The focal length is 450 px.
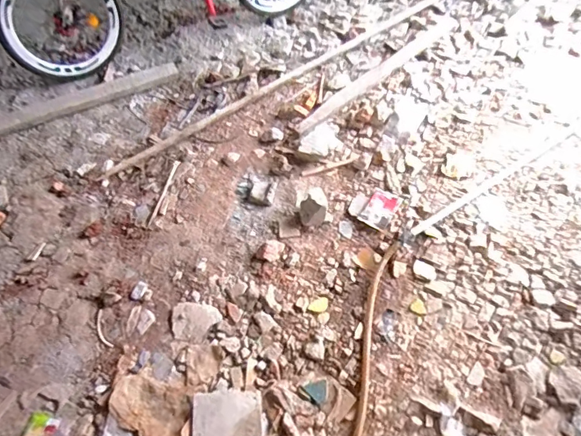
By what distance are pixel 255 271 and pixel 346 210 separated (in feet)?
1.33

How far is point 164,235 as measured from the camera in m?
1.60

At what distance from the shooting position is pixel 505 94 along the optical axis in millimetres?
1921

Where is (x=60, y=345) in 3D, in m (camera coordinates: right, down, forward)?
(-0.726, 0.400, 1.382)

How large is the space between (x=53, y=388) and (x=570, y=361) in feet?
4.86

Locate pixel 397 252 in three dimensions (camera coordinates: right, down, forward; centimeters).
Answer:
(34.7, 11.3, 149.8)

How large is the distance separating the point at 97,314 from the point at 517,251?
136.3 centimetres

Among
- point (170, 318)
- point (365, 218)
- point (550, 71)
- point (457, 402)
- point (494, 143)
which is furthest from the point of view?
point (550, 71)

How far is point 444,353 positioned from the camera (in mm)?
1316

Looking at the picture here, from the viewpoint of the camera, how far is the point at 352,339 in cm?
135.3

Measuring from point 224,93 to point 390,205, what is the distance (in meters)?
0.90

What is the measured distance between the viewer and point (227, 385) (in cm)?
130.9

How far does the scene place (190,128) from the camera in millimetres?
1907

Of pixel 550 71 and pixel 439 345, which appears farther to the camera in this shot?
pixel 550 71

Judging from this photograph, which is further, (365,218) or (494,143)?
(494,143)

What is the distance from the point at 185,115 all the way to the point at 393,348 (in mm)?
1291

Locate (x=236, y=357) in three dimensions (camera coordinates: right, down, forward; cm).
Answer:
(-16.5, 42.5, 135.8)

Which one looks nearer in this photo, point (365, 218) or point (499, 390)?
point (499, 390)

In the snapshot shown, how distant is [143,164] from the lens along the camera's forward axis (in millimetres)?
1767

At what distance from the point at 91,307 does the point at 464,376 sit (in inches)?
45.56

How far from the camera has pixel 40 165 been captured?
1797mm

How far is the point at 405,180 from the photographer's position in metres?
1.68

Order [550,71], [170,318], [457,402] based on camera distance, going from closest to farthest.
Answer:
[457,402]
[170,318]
[550,71]
